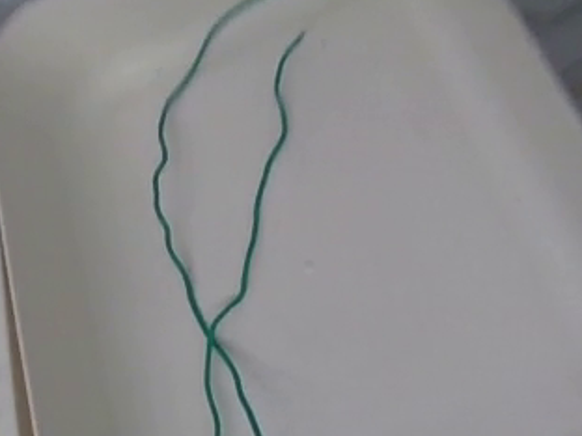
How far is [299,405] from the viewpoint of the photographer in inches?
13.76

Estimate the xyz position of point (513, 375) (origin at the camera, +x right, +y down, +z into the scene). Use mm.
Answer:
(98, 70, 334)

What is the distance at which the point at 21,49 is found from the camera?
0.394 meters

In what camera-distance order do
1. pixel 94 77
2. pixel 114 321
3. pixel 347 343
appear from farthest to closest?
pixel 94 77
pixel 114 321
pixel 347 343

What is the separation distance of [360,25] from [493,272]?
16.3 centimetres

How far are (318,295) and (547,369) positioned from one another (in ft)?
0.359

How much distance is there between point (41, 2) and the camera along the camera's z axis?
0.389 meters

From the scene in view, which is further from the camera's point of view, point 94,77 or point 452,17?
point 94,77

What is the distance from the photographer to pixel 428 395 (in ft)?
1.112

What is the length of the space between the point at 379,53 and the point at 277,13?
68 mm

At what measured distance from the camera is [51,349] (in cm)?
33.2

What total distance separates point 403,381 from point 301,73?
0.594 feet

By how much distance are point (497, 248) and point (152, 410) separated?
186mm

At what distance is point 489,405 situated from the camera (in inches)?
13.07

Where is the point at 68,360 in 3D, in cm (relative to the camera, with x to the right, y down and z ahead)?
(-10.6, 6.8, 34.1)

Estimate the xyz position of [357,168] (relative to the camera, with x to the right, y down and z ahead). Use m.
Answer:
(0.034, -0.026, 0.389)

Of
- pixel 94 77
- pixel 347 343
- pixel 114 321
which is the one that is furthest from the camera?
pixel 94 77

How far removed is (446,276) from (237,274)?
105 millimetres

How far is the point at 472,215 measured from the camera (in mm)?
365

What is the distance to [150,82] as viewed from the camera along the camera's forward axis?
0.434 meters

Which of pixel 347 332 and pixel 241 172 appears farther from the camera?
pixel 241 172

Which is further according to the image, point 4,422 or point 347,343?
point 4,422

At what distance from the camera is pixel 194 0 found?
417 millimetres
